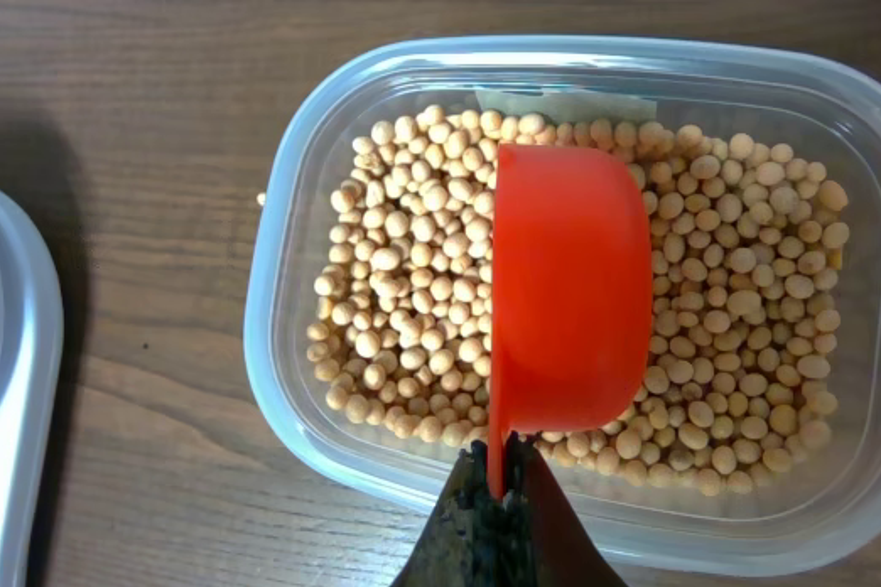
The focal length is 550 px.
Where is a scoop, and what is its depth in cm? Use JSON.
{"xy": [569, 218], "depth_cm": 9.5}
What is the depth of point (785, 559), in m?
0.113
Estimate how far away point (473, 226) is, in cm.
15.6
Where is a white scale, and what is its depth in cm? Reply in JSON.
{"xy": [4, 279], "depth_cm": 21.8}
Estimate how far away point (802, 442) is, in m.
0.131
